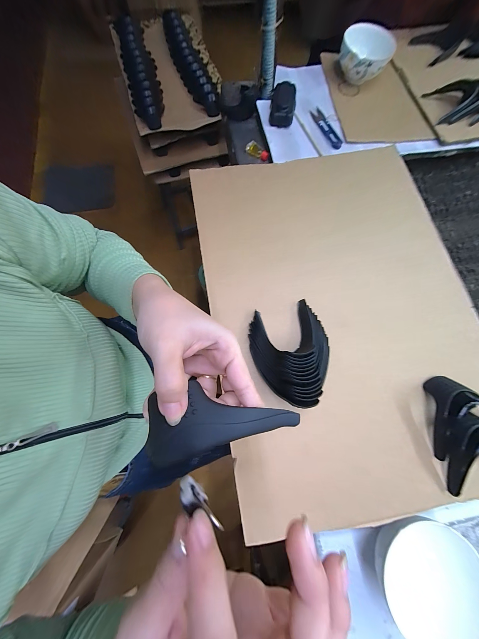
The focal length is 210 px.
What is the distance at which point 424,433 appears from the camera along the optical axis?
0.27 m

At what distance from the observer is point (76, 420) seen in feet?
0.61

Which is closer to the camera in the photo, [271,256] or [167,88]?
[271,256]

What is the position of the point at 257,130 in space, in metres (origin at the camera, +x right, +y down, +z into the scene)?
(0.043, -0.439, 0.494)

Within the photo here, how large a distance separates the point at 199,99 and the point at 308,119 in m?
0.42

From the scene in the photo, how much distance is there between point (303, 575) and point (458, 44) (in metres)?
0.99

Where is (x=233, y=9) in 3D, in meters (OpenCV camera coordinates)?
(-0.048, -2.333, 1.599)

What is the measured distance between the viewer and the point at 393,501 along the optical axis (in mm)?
256

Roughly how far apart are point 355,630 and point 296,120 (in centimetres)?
85.4

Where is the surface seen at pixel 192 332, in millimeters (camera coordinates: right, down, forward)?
(-35, 10, 160)

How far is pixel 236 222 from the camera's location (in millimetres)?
380

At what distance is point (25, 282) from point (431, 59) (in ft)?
3.05

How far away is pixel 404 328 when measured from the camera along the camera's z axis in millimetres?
319

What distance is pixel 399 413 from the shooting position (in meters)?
0.28

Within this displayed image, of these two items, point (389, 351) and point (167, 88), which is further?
point (167, 88)

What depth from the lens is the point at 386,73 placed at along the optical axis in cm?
48.1

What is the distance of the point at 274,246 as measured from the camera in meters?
0.38

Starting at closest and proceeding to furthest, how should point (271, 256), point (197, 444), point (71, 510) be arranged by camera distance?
point (197, 444) < point (71, 510) < point (271, 256)

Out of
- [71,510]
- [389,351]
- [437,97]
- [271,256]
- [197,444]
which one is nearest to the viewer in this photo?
[197,444]

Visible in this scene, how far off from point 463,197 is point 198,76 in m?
0.83

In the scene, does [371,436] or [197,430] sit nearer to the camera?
[197,430]

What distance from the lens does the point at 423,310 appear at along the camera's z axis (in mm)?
321

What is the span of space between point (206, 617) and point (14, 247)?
0.24 meters
